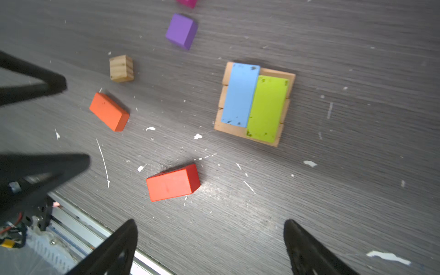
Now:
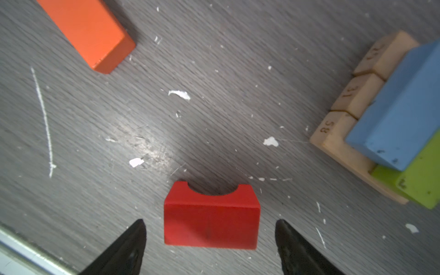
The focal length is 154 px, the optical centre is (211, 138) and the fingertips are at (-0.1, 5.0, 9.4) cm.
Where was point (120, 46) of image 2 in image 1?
[122, 117]
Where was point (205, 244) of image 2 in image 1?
[168, 196]
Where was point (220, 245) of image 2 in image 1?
[175, 195]
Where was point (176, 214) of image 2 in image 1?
[152, 183]
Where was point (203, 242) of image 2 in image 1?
[167, 195]
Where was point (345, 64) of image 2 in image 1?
[218, 83]
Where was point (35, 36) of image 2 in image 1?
[96, 126]
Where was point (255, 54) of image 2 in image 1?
[176, 97]
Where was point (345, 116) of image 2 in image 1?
[218, 110]
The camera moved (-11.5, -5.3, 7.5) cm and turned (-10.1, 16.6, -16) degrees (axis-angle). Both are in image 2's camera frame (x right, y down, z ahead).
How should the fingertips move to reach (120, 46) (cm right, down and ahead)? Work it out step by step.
Same point in image 1: (122, 117)
Lens distortion: small
With the camera's turn undone = (122, 117) rotated by (10.1, -16.6, 16) degrees = (57, 39)
Shift in x = 57 - 120 = -63 px
Pixels from centre = 57 - 211 = -154 px
Depth = (focal length * move right - pixels from centre * move ahead) / shift = (154 * (-11.5) - (-154) * 7.5) / (-63) = (-1771 - (-1155)) / (-63) = -616 / (-63) = 9.8 cm
Right of the camera ~ -5.8 cm
Down from the camera ~ -5.5 cm
From the fingertips = (right, down, depth) - fingertips = (-5.8, -5.5, 9.8) - (-0.1, 5.0, 9.4) = (-5.7, -10.5, 0.4) cm
Would the fingertips close on that exact spot? no
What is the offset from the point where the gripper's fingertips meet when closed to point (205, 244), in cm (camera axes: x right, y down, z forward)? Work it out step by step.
Same point in image 1: (168, 196)
Lens distortion: small
With the camera's turn undone = (168, 196) rotated by (10.1, -16.6, 16) degrees = (105, 151)
Shift in x = 105 - 205 = -100 px
Pixels from centre = 105 - 211 = -106 px
Depth = (focal length * move right - pixels from centre * move ahead) / shift = (154 * (-11.5) - (-106) * 7.5) / (-100) = (-1771 - (-795)) / (-100) = -976 / (-100) = 9.8 cm
Right of the camera ~ -0.4 cm
Down from the camera ~ 6.3 cm
From the fingertips = (right, down, depth) - fingertips = (-0.4, 6.3, 9.8) - (-0.1, 5.0, 9.4) = (-0.3, 1.3, 0.4) cm
Would the fingertips close on that exact spot? maybe
